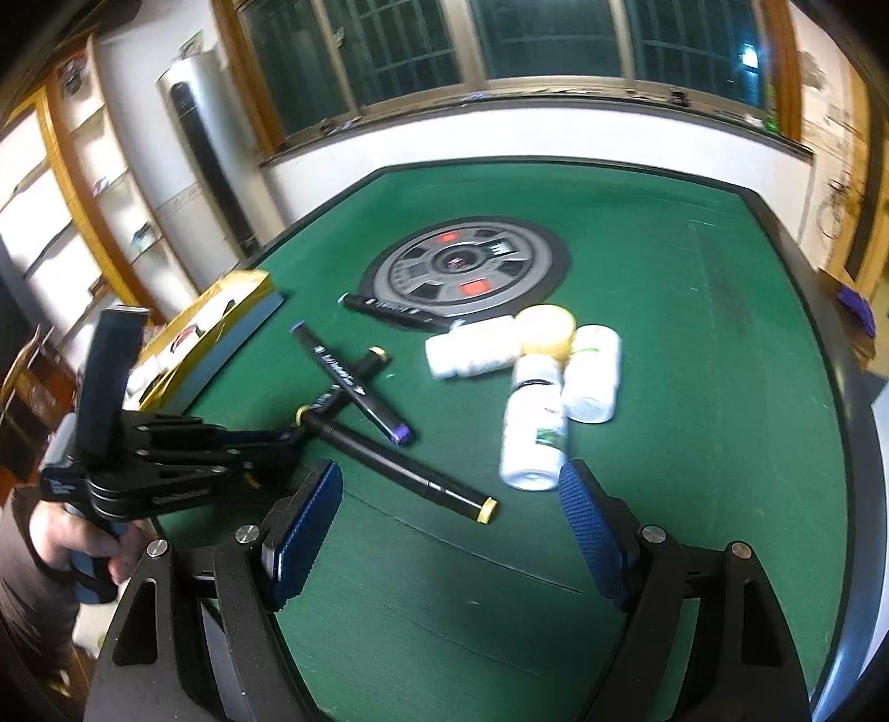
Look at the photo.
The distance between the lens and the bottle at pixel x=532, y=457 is 16.1 centimetres.
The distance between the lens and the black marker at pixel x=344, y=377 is 24.3 centimetres.
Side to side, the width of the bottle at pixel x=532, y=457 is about 3.4 centimetres.
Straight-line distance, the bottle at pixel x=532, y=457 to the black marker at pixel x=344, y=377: 14.9 centimetres.
